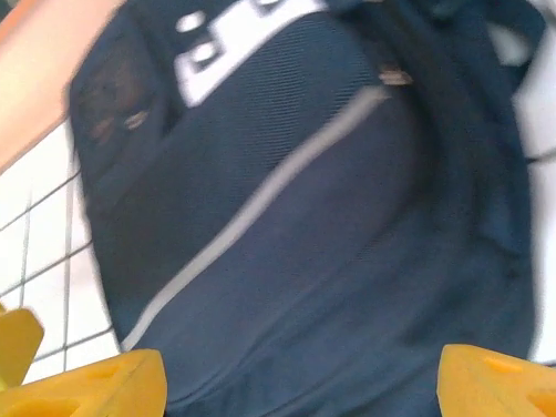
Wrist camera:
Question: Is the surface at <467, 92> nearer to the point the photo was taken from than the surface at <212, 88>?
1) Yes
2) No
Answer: 1

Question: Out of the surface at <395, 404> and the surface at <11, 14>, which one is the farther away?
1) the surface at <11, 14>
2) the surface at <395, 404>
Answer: 1

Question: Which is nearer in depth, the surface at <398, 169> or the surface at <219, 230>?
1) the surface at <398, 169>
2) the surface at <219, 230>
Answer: 1

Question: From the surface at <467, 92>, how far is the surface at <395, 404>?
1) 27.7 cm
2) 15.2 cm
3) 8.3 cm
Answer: 2

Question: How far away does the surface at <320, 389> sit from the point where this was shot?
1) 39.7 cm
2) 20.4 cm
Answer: 2

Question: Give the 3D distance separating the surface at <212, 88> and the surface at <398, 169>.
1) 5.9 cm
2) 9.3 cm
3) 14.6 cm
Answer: 3

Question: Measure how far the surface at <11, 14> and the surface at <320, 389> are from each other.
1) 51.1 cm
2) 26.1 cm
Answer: 1

